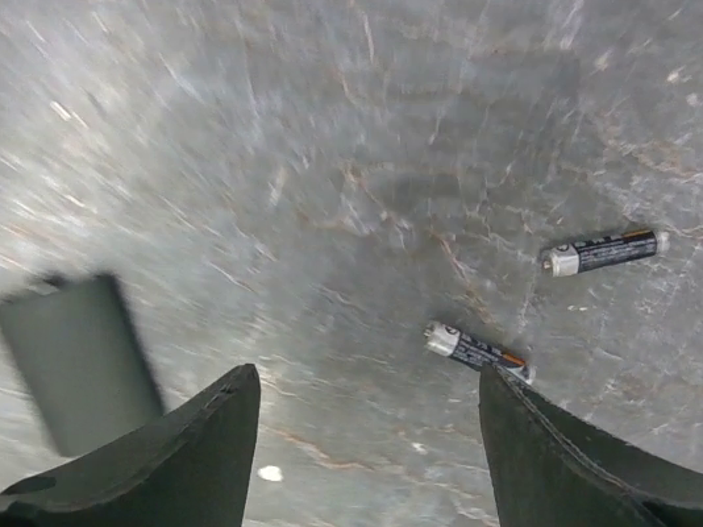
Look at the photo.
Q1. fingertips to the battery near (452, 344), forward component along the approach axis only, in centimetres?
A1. 3.2

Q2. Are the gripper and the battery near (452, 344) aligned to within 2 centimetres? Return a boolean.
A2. false

